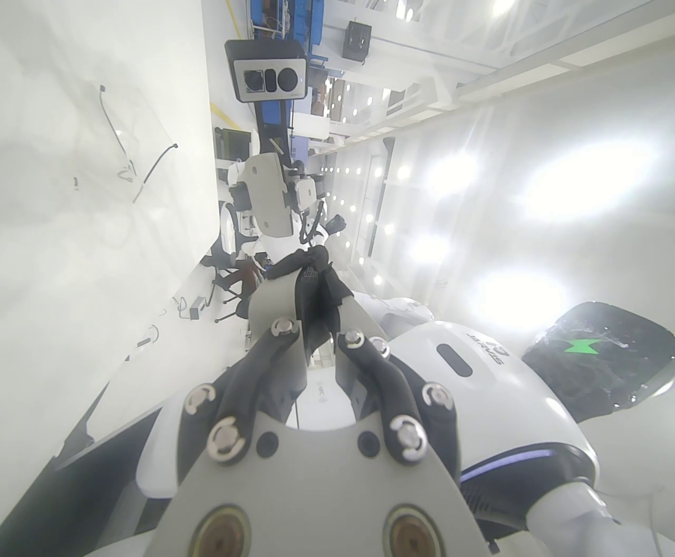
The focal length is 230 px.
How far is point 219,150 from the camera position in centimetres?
251.0

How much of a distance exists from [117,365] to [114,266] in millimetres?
122

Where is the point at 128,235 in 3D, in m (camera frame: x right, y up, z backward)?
(-0.250, 0.052, -0.299)

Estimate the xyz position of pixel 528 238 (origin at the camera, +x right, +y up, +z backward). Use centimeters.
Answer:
(279.0, 51.9, -321.8)

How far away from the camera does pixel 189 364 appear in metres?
2.259

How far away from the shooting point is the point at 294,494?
0.159ft

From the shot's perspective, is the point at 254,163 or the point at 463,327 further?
the point at 463,327

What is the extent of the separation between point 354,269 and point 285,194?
6402mm

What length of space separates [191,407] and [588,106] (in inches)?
179.23

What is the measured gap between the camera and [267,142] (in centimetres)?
26.5

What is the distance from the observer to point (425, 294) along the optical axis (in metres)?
4.649

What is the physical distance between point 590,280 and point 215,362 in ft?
15.253

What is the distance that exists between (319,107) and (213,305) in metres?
5.127

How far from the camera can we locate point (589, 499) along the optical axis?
10.97 inches

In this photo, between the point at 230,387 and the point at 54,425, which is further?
the point at 54,425

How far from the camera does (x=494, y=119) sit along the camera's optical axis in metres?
3.619

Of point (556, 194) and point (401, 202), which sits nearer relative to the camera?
point (556, 194)

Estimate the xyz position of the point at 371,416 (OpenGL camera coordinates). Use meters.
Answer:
(0.013, -0.038, -0.064)

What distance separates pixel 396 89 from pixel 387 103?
0.779 meters

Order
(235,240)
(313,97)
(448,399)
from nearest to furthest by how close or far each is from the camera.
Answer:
(448,399) < (235,240) < (313,97)

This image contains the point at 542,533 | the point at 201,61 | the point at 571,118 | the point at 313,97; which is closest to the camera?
the point at 542,533

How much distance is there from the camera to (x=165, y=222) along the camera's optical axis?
39.1 cm

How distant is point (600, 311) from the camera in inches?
18.33
